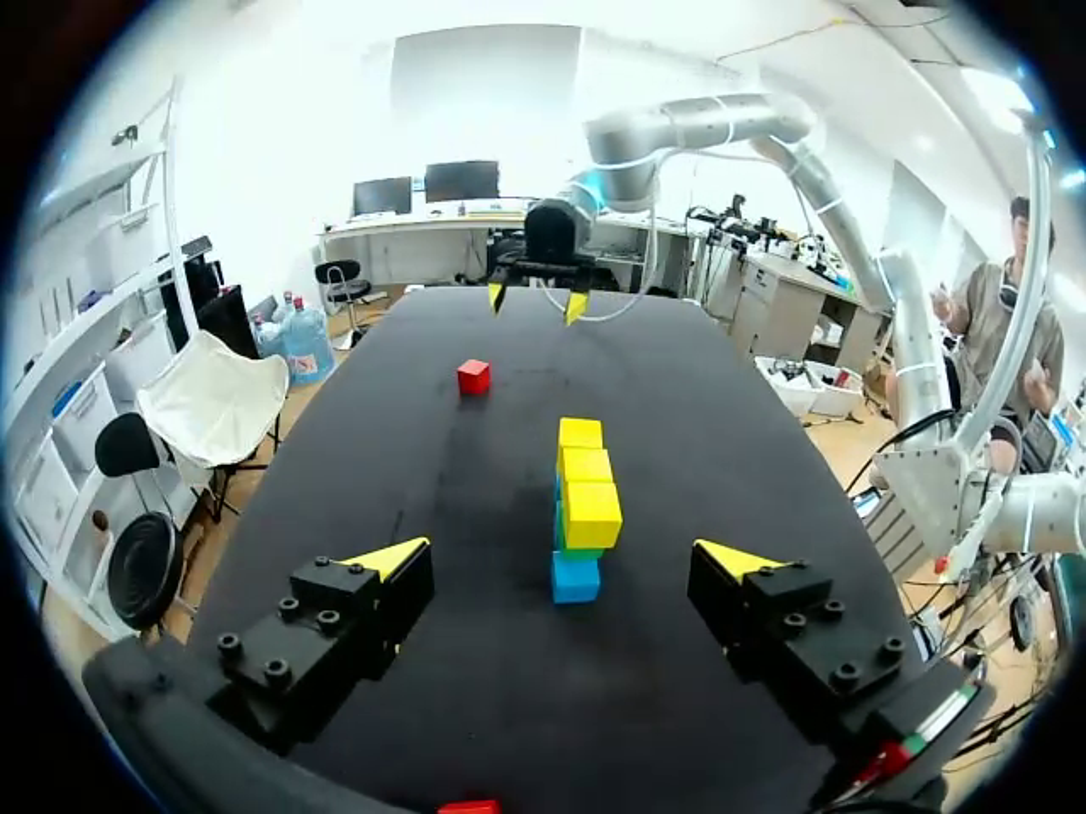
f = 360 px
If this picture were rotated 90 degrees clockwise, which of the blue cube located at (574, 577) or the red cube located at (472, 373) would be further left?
The blue cube.
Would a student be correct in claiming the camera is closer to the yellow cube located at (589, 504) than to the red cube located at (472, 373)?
Yes.
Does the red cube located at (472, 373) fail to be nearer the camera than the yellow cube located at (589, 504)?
Yes.
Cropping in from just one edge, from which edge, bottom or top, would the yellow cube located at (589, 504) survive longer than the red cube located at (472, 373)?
Top.
